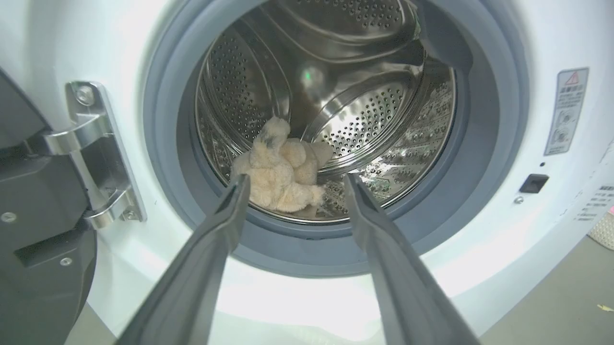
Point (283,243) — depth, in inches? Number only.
12.7

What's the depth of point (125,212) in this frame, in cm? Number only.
23.8

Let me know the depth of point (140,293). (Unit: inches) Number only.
11.4

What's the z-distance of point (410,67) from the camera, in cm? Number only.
54.5

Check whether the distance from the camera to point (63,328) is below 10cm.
no

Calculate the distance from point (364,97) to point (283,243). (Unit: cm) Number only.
42.0

